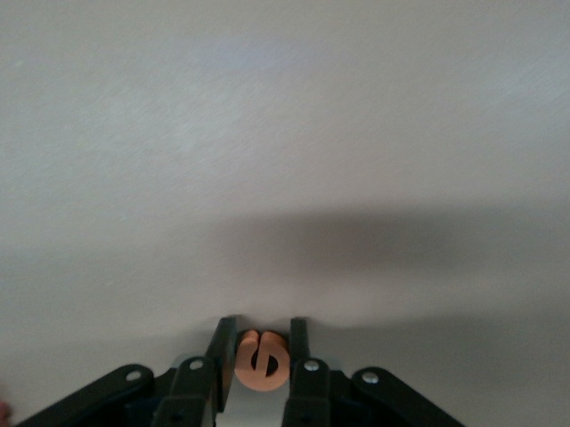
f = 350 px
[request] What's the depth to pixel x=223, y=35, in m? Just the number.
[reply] 0.150
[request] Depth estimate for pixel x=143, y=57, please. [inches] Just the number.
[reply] 6.0
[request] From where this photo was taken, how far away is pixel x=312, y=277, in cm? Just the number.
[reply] 15.9
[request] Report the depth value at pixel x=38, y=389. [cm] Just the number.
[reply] 16.9
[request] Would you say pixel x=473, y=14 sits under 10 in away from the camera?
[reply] yes
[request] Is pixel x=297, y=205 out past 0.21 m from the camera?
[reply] no
